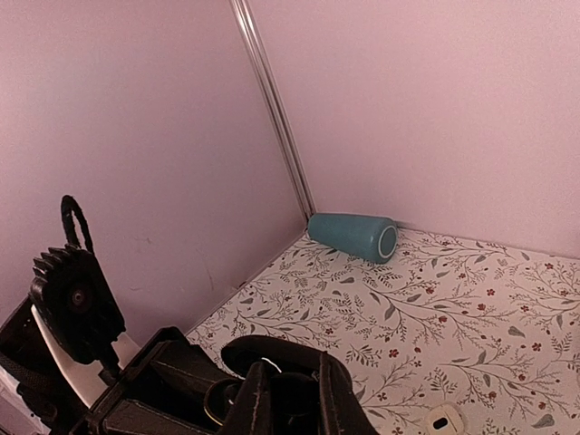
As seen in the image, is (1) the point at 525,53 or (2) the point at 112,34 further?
(2) the point at 112,34

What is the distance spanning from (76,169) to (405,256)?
0.695 meters

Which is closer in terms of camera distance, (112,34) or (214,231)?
(112,34)

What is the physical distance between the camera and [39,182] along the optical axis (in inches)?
17.24

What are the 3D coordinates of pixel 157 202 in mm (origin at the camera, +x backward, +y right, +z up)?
(-618, -285, 29)

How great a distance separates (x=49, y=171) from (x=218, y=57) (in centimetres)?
45.6

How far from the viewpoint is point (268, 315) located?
609mm

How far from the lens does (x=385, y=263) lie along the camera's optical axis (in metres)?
0.635

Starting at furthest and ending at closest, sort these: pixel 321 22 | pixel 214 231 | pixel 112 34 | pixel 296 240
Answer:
pixel 296 240
pixel 214 231
pixel 321 22
pixel 112 34

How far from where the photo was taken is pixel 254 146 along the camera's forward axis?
77.3cm

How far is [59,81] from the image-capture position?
42.9 cm

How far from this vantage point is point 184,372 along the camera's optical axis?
0.135 m

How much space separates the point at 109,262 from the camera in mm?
557

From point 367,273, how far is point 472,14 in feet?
1.756

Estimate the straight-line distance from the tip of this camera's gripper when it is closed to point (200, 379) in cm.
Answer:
6.4

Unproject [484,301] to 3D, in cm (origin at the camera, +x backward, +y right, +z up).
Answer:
(-45.4, 33.7, -14.9)

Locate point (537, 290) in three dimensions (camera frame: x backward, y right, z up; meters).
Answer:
(-0.418, 0.439, -0.132)

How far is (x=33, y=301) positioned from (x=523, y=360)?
542mm

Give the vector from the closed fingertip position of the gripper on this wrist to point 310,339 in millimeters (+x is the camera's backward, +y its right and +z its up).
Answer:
(-431, 33, -169)

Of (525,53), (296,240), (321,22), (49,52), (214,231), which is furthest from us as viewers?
(296,240)

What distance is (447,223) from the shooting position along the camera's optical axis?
24.77 inches

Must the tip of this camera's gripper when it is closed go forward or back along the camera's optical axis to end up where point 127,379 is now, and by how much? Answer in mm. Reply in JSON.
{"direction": "forward", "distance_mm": 42}

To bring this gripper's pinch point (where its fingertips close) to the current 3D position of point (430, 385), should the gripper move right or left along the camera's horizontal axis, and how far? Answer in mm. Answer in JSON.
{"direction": "right", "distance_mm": 199}

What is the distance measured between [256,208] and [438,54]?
56.3 cm

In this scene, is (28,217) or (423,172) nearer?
(28,217)

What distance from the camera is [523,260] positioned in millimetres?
487

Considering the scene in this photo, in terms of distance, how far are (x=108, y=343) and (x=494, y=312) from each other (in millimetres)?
536
